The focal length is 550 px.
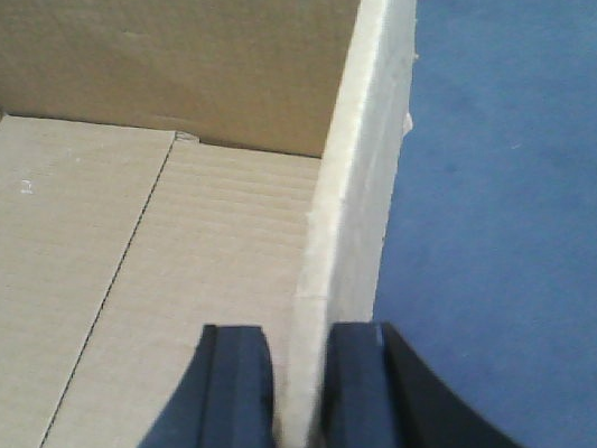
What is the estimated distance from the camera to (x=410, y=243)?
1.751ft

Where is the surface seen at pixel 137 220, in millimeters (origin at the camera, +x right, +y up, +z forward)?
(-100, 3, 341)

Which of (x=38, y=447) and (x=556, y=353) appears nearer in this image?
(x=38, y=447)

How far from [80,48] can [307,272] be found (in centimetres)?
26.0

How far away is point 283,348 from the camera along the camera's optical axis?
1.013ft

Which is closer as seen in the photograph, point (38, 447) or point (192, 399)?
point (192, 399)

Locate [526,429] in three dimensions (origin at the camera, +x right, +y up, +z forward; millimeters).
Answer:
(184, -166, 457)

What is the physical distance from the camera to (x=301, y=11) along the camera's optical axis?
248mm

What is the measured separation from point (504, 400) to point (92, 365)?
340 millimetres

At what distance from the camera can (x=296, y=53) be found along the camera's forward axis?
270 millimetres

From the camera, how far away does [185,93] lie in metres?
0.312

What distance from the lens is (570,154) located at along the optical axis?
61.8 centimetres

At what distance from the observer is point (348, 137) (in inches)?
4.28

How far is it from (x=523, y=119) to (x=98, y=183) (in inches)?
19.87

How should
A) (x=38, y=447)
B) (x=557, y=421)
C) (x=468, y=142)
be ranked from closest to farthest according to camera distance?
(x=38, y=447), (x=557, y=421), (x=468, y=142)

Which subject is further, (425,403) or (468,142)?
(468,142)

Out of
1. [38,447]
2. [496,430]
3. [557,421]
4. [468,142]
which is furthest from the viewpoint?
[468,142]

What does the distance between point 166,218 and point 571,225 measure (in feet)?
1.391

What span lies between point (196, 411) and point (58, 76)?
0.996 feet

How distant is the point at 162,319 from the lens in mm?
302

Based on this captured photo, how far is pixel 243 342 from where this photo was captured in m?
0.096

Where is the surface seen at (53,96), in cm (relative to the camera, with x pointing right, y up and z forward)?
(-15.7, 8.2, 35.2)

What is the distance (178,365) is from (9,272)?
126 mm
